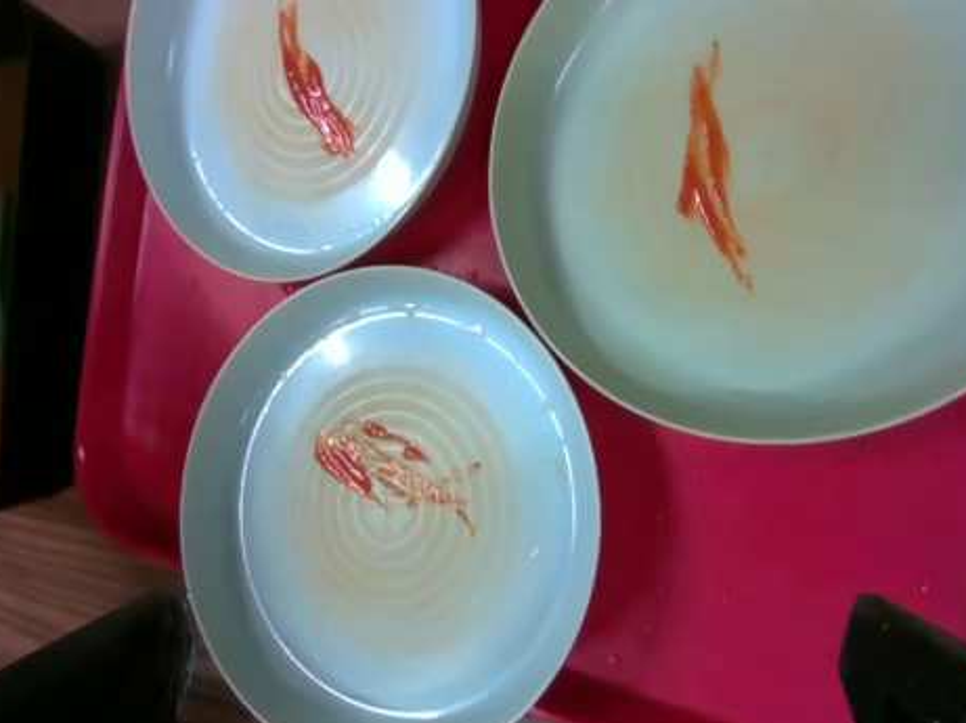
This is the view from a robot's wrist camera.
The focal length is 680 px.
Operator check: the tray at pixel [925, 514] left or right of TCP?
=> right
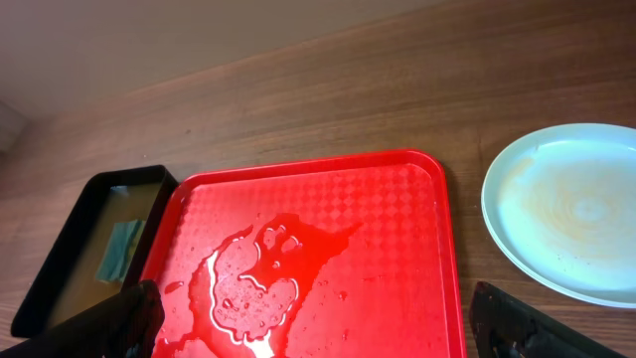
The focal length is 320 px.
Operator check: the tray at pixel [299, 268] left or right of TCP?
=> left
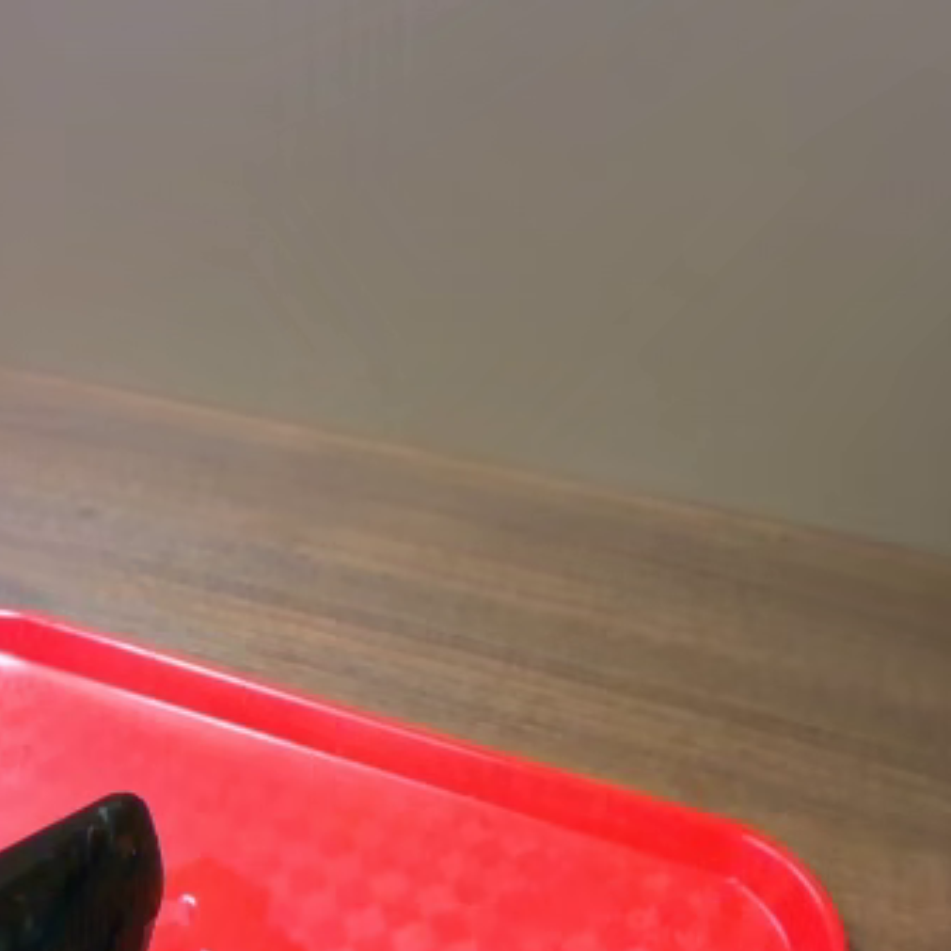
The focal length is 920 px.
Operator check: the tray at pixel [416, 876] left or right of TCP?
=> left
